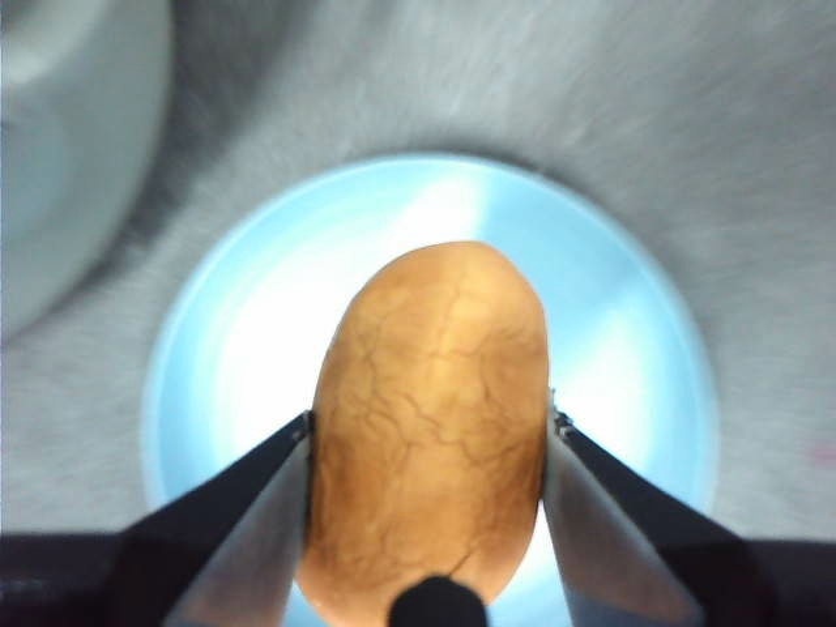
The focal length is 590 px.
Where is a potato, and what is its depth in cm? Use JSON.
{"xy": [431, 401], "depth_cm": 10.4}
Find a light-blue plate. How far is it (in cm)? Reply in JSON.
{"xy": [251, 325], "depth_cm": 22.7}
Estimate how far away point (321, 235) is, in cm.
22.3
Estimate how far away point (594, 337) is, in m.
0.230
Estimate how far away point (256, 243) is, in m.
0.216
